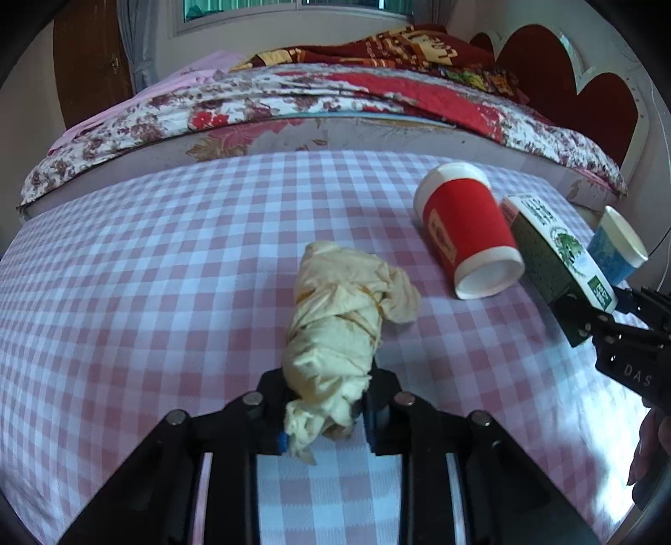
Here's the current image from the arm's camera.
From the camera, the point at (240, 181) is more distant than the point at (258, 432) by 18 cm.
Of the point at (268, 113) and the point at (352, 190), the one sitting further away is the point at (268, 113).
The point at (352, 190) and the point at (169, 289) are 19 cm apart.
From the camera's viewpoint, the farther of the point at (123, 392) and the point at (169, 289) is the point at (169, 289).
The point at (337, 363) is at a depth of 8 cm.
The real-world distance between the point at (240, 181) and the point at (258, 432) is approximately 25 cm.
The estimated distance from the point at (268, 113) to the point at (337, 363) is 36 cm.
